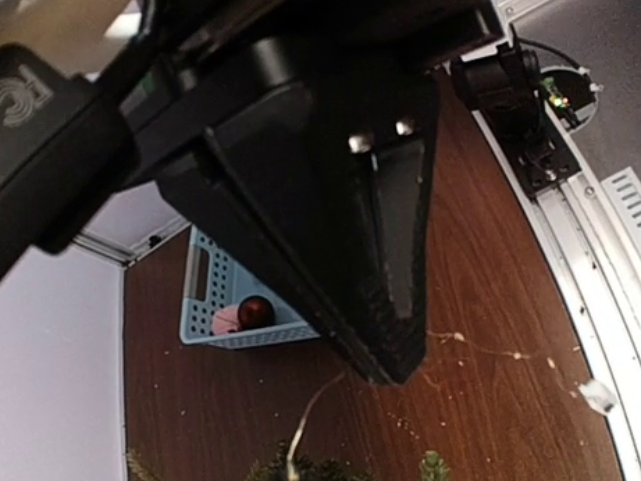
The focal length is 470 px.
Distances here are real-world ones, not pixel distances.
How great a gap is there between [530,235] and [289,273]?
0.43 metres

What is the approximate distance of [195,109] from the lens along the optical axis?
0.08 m

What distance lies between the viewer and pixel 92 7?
2.26 inches

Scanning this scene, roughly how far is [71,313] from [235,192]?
825 millimetres

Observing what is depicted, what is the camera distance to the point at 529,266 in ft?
1.48

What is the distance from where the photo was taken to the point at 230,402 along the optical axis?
2.001 ft

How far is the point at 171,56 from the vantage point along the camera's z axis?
86 mm

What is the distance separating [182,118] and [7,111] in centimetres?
4.6

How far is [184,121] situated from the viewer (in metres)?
0.09

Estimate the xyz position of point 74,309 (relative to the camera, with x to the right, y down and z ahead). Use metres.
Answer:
(-0.458, 0.128, 0.783)

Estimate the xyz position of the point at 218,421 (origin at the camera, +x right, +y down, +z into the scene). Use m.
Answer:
(-0.139, 0.252, 0.606)

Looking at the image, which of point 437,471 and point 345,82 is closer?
point 345,82

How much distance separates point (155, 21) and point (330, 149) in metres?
0.04

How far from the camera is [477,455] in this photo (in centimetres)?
40.8

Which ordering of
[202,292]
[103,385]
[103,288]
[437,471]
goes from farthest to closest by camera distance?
[103,288] > [103,385] > [202,292] > [437,471]

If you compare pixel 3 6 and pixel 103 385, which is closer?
pixel 3 6

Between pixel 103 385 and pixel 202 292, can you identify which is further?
pixel 103 385

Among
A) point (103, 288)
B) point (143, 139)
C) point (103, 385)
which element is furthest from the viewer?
point (103, 288)

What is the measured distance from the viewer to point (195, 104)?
0.08 m

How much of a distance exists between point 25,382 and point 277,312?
44.1cm

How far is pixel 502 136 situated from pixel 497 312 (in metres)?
0.20

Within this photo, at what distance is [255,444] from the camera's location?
1.836 feet

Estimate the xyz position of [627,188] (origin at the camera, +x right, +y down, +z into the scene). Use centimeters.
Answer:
(31.8, -5.5, 41.3)
